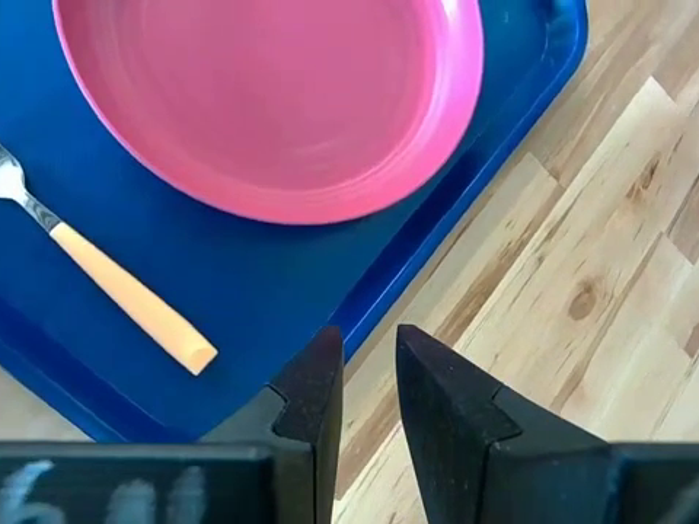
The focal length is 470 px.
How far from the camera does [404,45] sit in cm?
32.3

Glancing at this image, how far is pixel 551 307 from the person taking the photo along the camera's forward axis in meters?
0.358

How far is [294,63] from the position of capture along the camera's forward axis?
29.8 cm

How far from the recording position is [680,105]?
421mm

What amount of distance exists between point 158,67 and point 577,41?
30.2 centimetres

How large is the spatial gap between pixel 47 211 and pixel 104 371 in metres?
0.093

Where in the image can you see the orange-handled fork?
(53, 235)

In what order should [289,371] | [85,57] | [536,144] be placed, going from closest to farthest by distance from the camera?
[289,371]
[85,57]
[536,144]

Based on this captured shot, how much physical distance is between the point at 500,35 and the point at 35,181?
33.5cm

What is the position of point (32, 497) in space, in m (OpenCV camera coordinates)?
(-0.024, 0.018, 0.035)

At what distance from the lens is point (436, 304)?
327mm

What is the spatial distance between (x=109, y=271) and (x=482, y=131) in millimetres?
267

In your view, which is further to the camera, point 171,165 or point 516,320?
point 516,320

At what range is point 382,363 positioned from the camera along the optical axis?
12.23 inches

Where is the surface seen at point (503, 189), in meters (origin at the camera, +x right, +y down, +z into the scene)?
(0.113, -0.053, 0.354)

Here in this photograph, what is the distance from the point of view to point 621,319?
37.7 centimetres

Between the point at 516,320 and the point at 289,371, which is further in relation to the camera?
the point at 516,320

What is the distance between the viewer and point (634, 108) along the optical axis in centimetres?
40.4
